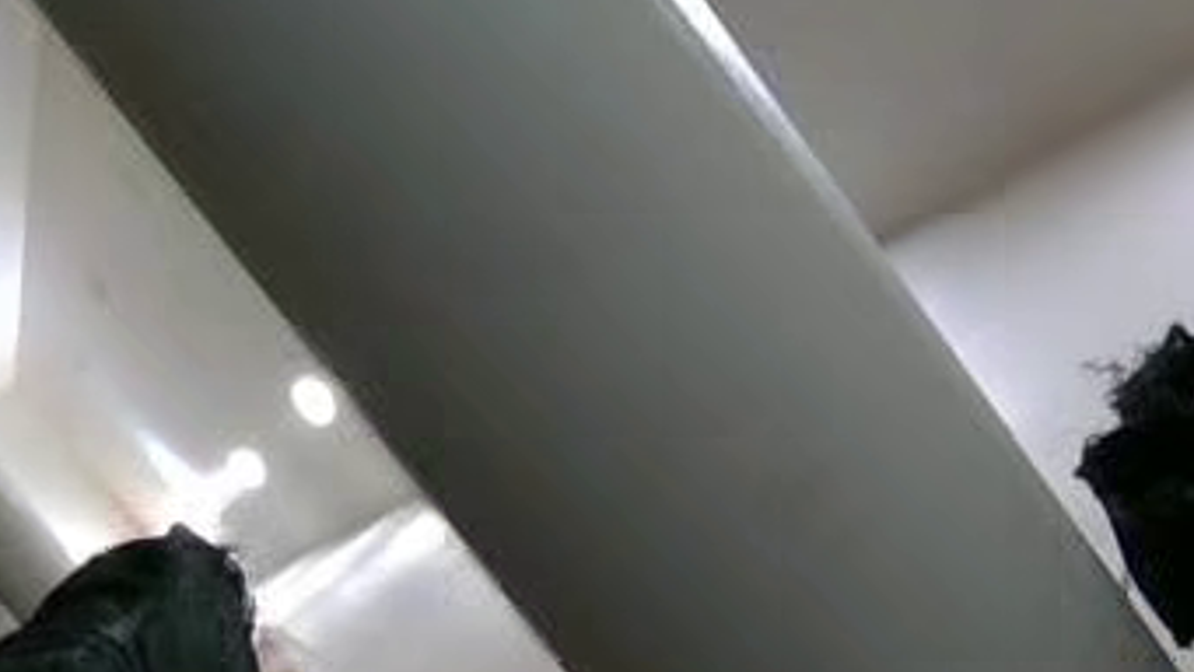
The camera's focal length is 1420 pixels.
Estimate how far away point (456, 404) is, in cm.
7.1
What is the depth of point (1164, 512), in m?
0.09
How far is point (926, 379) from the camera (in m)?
0.08
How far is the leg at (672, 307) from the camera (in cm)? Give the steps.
Actual span ≈ 2.7 cm
Endpoints: (432, 498), (830, 183)
Span in the image = √((830 - 432)² + (498 - 183)²) = 508 px
Depth = focal length · actual span / span in the image = 1420 · 2.7 / 508 = 7.5 cm
